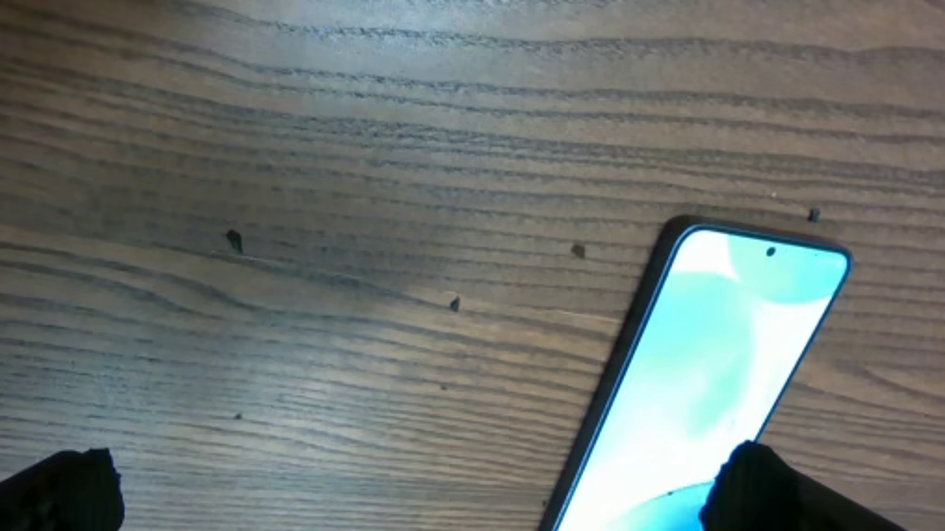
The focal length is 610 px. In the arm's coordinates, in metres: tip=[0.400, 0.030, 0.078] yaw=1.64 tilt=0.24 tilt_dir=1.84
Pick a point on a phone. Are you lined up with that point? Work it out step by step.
Phone: pixel (743, 283)
Where the gripper would land: (317, 273)
Error right in the image ~ 0.140 m
Error up in the image ~ -0.013 m
Image right, in the arm's axes = (cos(yaw), sin(yaw)) = (cos(1.64), sin(1.64)) = (-0.069, 0.998)
Image up, in the arm's axes = (-sin(yaw), cos(yaw)) = (-0.998, -0.069)
Move = error right * image right + error up * image up = 0.140 * (-0.069, 0.998) + (-0.013) * (-0.998, -0.069) = (0.003, 0.141) m
Target = tip + move = (0.400, 0.030) + (0.003, 0.141) = (0.403, 0.171) m
Distance to move = sqrt(0.003**2 + 0.141**2) = 0.141 m
Lined up (within 0.02 m)? 0.141 >= 0.02, so no
